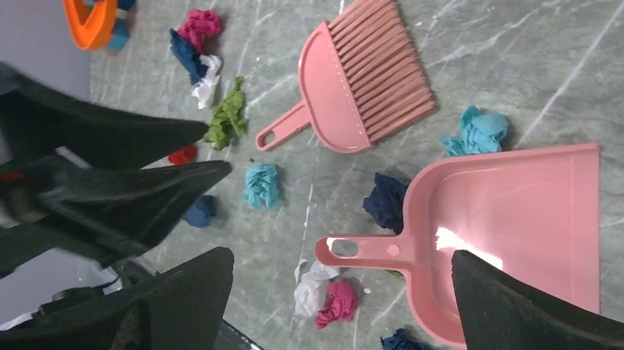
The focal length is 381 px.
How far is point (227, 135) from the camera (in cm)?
42.9
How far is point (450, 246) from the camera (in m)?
0.30
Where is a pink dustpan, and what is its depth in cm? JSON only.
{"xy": [512, 227], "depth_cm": 27.3}
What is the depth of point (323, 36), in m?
0.34
